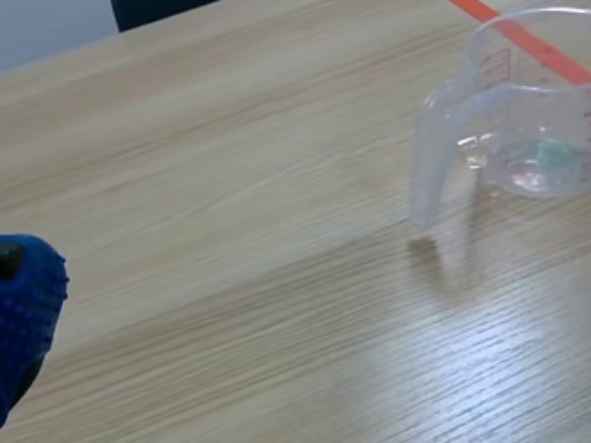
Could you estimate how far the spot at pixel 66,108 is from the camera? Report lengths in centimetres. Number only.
60.7
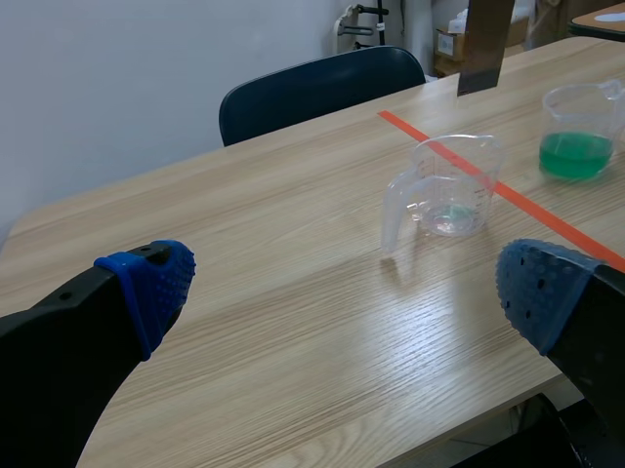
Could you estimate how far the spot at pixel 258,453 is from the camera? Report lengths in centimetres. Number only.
28.8
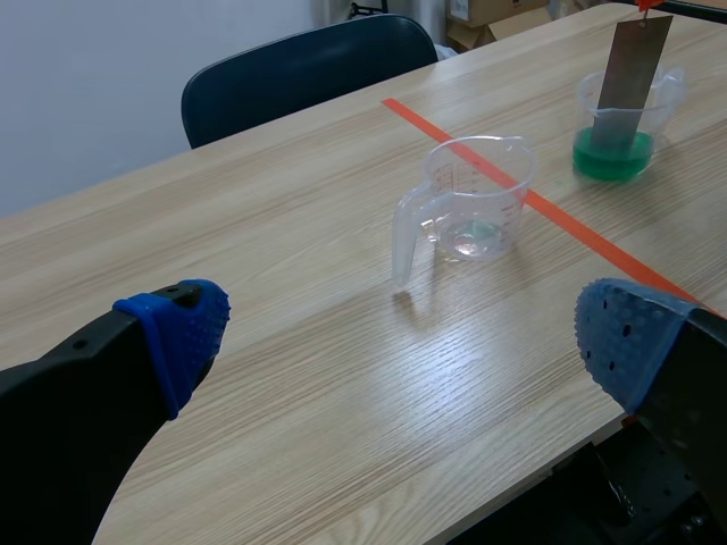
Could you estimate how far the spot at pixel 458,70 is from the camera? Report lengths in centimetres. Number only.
71.1
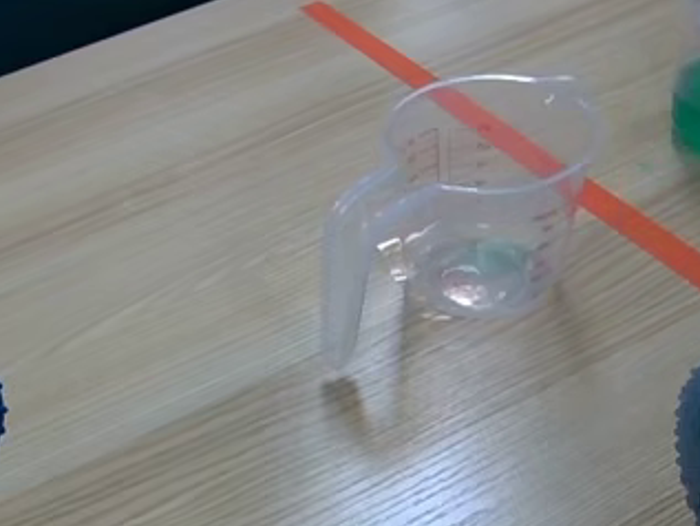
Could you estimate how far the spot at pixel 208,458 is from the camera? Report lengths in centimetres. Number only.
37.1
